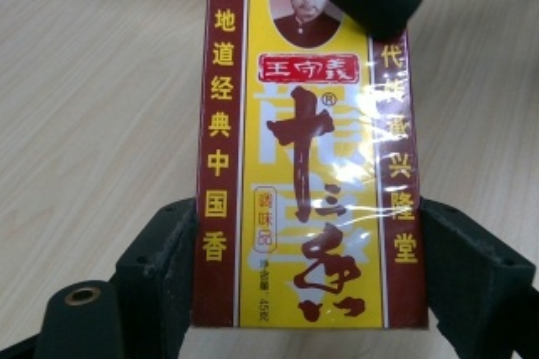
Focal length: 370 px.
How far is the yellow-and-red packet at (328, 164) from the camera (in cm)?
9.1
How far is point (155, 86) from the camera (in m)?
0.242
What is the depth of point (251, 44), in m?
0.097
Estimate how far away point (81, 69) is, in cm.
26.5
